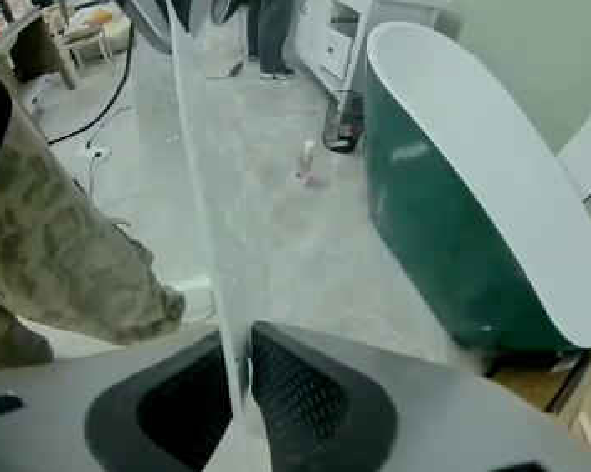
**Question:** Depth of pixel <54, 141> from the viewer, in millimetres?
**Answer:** 1074 mm

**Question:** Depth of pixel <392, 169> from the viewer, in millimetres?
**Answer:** 838 mm

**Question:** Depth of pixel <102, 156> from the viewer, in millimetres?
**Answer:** 1084 mm

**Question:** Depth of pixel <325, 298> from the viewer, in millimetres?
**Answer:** 995 mm

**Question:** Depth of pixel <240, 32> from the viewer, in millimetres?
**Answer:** 1889 mm

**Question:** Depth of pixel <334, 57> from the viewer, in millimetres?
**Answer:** 1155 mm

